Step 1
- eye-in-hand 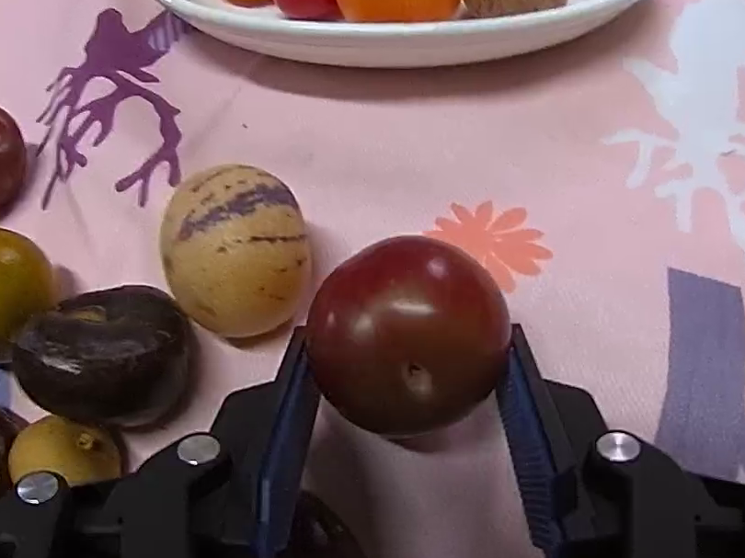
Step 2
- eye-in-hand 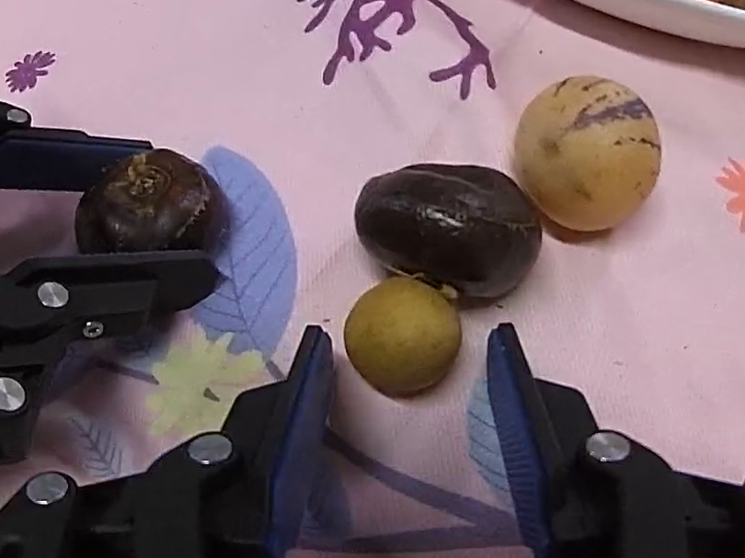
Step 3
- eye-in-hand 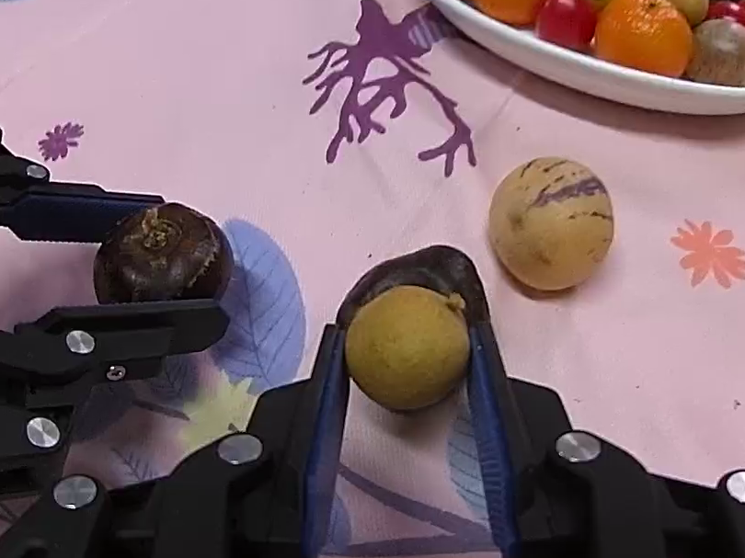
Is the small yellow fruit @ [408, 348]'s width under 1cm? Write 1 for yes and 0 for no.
0
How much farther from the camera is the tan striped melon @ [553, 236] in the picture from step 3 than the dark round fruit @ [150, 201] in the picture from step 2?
2.1cm
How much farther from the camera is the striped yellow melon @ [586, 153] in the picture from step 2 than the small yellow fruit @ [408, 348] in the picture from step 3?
2.8cm
